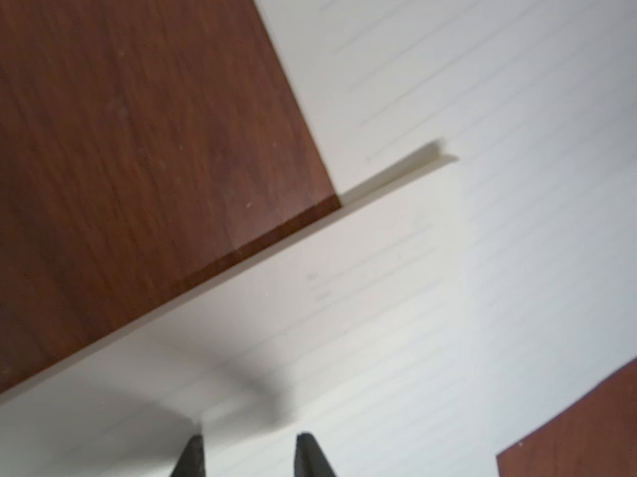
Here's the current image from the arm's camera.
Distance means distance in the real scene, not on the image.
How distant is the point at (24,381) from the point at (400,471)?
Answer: 13.2 centimeters
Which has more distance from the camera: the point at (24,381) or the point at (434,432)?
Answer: The point at (434,432)
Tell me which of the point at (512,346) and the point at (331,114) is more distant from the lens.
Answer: The point at (512,346)
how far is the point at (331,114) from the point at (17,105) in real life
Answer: 6.4 centimeters
